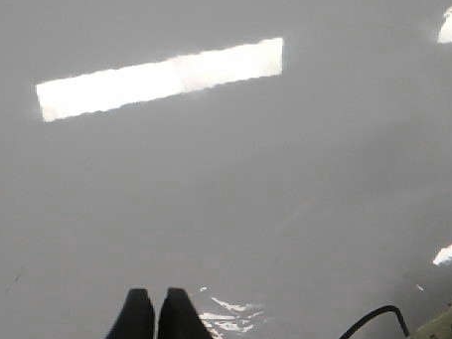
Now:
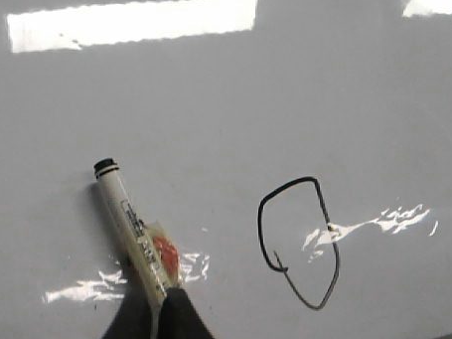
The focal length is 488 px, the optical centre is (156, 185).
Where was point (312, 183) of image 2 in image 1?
[393, 314]
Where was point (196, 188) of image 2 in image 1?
[256, 337]
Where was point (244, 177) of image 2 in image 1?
[312, 317]
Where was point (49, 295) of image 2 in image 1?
out of view
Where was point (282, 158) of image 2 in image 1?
[354, 287]
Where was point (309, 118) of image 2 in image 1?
[379, 234]
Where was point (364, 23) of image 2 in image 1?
[427, 113]
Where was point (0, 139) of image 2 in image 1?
[28, 304]
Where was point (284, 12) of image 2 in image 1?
[335, 112]
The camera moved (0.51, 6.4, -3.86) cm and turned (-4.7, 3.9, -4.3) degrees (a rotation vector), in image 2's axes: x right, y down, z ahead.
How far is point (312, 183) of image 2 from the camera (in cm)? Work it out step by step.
Match in image 1: (393, 314)
Lens distortion: small
Without the rotation = (393, 314) rotated by (4.7, -3.9, 4.3) degrees = (341, 284)
Disparity in y = 284 − 183 = 101 px
Pixels from centre = 284 − 185 = 99 px
Depth = (focal length × move down − pixels from centre × move ahead) ÷ disparity = (488 × 6.4 − 99 × (-3.86)) ÷ 101 = (3123.2 − (-382.14)) ÷ 101 = 3505.34 ÷ 101 = 34.7 cm
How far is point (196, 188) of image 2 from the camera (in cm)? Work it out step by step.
Match in image 1: (256, 337)
Lens distortion: small
Without the rotation = (256, 337) rotated by (4.7, -3.9, 4.3) degrees = (210, 298)
Disparity in y = 298 − 188 = 110 px
Pixels from centre = 298 − 185 = 113 px
Depth = (focal length × move down − pixels from centre × move ahead) ÷ disparity = (488 × 6.4 − 113 × (-3.86)) ÷ 110 = (3123.2 − (-436.18)) ÷ 110 = 3559.38 ÷ 110 = 32.4 cm
